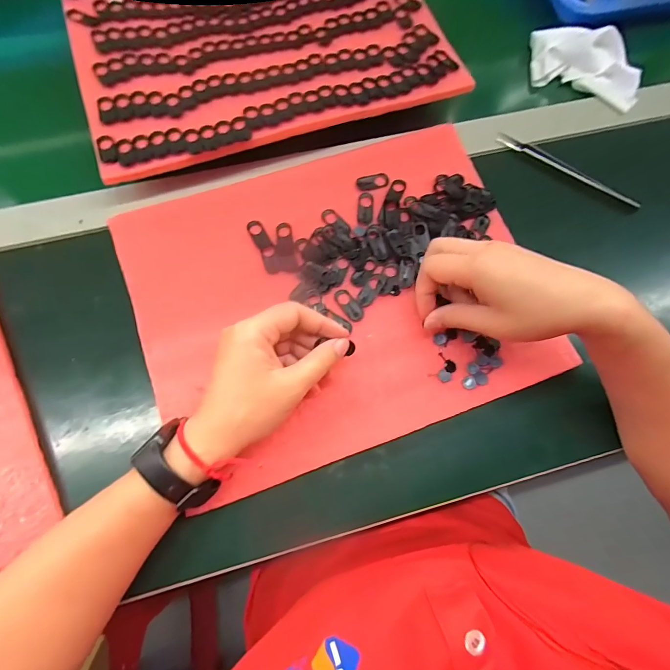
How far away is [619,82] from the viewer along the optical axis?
1.396 ft

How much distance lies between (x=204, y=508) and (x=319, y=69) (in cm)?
40.6

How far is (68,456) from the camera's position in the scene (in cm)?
29.6

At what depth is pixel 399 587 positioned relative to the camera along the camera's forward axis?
274mm

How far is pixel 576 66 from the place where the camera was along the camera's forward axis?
422 millimetres

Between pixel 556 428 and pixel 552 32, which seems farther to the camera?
pixel 552 32

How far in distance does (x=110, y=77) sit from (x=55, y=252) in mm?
170

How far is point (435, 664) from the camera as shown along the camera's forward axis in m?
0.200

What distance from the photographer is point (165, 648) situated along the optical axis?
0.775 m

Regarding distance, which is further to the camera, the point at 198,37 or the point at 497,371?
the point at 198,37

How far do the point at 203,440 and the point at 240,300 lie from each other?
0.132 metres

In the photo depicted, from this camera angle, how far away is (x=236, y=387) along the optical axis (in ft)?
0.781

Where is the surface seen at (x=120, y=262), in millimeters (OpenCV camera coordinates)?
(-187, -63, 332)

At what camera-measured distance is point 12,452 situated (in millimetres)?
282

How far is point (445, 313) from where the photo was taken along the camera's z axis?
0.977ft

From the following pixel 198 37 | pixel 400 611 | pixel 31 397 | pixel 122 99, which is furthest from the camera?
pixel 198 37

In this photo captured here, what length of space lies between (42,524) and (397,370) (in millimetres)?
285

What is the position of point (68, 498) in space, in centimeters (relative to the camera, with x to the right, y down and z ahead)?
(-20.3, 12.5, 29.1)

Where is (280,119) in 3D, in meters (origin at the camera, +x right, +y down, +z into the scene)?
(-0.048, -0.193, 0.341)

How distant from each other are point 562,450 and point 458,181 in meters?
0.258

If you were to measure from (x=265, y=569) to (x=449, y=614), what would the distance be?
11.27 inches

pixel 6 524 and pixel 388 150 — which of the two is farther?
pixel 388 150

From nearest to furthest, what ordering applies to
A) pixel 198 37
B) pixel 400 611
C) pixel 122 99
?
pixel 400 611 < pixel 122 99 < pixel 198 37
